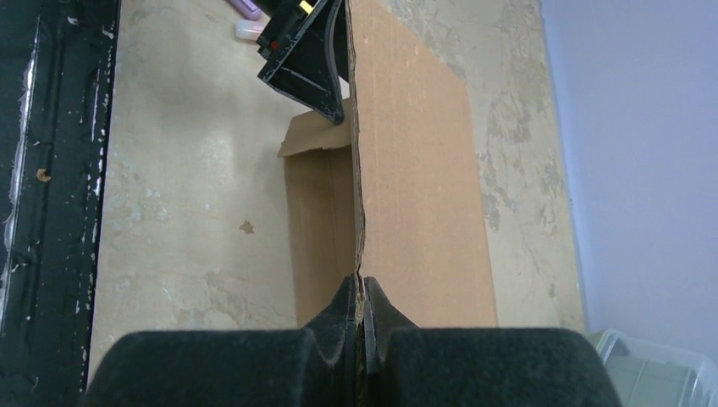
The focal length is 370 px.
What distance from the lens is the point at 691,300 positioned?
0.535m

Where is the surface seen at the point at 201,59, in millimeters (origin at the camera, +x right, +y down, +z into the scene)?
(-195, -176, 432)

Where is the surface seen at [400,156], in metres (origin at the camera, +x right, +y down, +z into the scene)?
(0.022, -0.033, 0.232)

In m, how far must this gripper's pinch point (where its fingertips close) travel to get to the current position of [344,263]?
0.312

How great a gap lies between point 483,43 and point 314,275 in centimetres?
50.4

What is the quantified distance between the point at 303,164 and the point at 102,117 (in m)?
0.216

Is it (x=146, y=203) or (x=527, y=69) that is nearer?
(x=146, y=203)

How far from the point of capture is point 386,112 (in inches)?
8.95

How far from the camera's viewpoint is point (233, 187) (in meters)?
0.422

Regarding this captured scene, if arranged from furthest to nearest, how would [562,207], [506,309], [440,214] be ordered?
1. [562,207]
2. [506,309]
3. [440,214]

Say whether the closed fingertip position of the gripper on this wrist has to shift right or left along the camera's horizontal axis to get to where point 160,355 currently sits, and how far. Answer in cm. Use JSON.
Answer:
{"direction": "left", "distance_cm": 1.7}

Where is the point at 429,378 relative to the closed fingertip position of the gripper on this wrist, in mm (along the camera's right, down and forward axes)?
(7, -11, -116)

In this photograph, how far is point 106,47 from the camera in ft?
1.276

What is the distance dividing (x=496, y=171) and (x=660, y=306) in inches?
12.88

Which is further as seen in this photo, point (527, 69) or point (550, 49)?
point (550, 49)

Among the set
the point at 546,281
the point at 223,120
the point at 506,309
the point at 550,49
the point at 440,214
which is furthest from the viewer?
the point at 550,49

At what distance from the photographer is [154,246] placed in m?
0.377

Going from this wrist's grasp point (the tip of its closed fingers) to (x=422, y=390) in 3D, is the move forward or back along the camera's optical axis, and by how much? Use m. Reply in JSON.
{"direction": "back", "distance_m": 0.117}

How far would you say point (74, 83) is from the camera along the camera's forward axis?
36.9cm

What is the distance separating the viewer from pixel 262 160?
1.450ft

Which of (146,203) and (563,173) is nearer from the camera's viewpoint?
(146,203)

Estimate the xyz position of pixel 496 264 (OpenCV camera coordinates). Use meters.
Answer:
(0.203, 0.088, 0.571)

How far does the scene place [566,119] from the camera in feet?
2.332

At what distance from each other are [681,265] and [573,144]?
0.270 meters

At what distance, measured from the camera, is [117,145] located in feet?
1.244

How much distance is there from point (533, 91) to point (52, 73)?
0.711 m

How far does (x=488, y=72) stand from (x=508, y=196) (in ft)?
0.725
